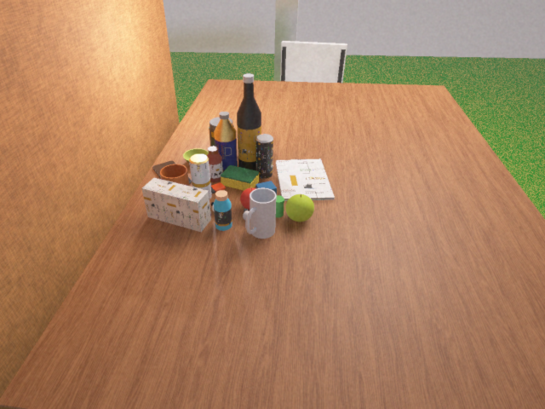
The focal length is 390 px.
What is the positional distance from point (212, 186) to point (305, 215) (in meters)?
0.32

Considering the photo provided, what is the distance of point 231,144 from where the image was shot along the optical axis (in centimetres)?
118.4

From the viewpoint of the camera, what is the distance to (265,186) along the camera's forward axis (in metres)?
1.13

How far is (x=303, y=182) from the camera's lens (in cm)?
119.1

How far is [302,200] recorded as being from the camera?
3.329 ft

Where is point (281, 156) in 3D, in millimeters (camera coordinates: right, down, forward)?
(30, -166, 1338)

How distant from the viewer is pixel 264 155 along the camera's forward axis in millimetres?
1165

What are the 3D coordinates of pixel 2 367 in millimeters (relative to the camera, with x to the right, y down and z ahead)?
(-656, 396, 895)

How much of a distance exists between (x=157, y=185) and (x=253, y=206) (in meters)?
0.27

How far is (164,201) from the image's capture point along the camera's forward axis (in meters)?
0.99

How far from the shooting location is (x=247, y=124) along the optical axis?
115.1 cm

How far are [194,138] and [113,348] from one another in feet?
2.91

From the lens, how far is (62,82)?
1058 mm

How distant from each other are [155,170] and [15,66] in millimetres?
477

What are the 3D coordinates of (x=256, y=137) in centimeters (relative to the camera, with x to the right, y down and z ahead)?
(-4.8, -20.1, 115.9)

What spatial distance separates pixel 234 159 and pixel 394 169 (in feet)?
1.69

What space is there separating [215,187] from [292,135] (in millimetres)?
447

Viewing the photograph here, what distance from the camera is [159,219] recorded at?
3.413 ft
